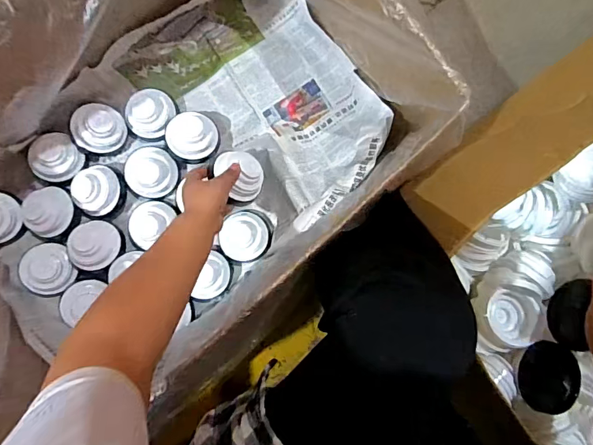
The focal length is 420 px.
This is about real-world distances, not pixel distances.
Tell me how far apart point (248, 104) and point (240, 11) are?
15.2 centimetres

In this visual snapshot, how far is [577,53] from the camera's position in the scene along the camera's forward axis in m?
0.677

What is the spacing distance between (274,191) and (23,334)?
0.431 m

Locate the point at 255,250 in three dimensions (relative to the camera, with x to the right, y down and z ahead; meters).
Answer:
(-0.067, 0.046, 0.688)

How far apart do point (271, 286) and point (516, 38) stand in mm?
800

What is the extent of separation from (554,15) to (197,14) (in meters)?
0.735

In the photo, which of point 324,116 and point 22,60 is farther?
point 324,116

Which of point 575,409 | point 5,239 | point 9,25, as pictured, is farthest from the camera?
point 5,239

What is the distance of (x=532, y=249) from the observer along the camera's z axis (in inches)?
22.40

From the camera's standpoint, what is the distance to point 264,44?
71.3 cm

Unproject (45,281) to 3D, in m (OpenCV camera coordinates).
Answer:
(-0.390, 0.091, 0.667)

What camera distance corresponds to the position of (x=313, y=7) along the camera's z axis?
669mm

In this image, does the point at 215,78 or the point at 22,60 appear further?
the point at 215,78

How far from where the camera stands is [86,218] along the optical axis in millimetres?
707

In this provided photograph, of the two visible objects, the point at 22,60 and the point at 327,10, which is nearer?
the point at 22,60

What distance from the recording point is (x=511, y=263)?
0.544m

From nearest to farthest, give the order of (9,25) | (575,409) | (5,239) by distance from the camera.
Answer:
(9,25), (575,409), (5,239)

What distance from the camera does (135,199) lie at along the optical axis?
714mm

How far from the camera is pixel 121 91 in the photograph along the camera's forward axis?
708 mm

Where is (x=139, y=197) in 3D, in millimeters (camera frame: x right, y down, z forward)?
(-265, -42, 714)

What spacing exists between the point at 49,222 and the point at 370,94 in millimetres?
553

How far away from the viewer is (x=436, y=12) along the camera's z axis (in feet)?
2.669

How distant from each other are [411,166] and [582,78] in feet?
1.247
